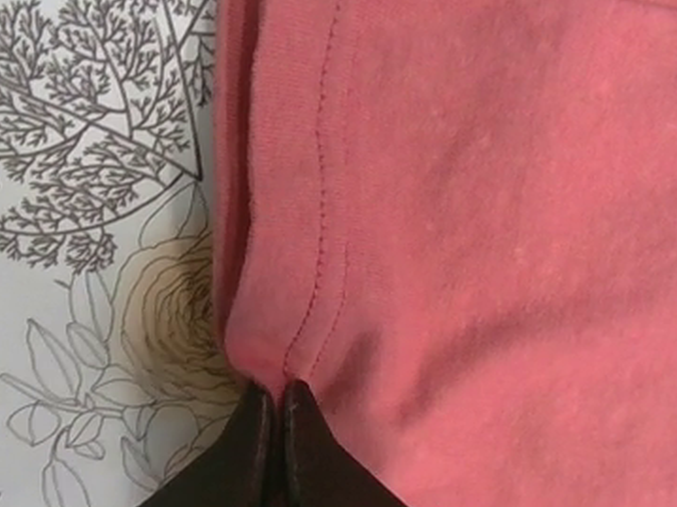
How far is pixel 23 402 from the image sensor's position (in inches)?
5.49

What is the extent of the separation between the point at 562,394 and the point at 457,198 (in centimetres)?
5.0

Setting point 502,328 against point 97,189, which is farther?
point 502,328

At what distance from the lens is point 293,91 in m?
0.14

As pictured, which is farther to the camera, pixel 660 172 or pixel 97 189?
pixel 660 172

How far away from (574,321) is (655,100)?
0.153ft

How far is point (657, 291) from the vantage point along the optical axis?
16.1 centimetres

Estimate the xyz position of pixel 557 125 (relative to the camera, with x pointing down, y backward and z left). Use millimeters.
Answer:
(-25, -149, -42)

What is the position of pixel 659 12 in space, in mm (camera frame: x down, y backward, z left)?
(-46, -150, -62)

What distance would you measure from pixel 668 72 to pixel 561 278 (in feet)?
0.15

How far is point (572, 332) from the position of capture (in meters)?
0.16

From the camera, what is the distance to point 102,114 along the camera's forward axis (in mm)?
132

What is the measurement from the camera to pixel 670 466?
17.2cm

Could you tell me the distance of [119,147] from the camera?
134 millimetres

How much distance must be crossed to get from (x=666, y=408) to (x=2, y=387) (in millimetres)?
142

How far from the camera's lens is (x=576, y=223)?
154mm

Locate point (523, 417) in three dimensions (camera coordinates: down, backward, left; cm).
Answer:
(3.5, -16.1, -4.0)

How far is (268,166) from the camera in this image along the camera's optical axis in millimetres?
138

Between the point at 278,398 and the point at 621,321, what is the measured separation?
7.6cm

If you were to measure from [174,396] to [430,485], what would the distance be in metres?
0.06
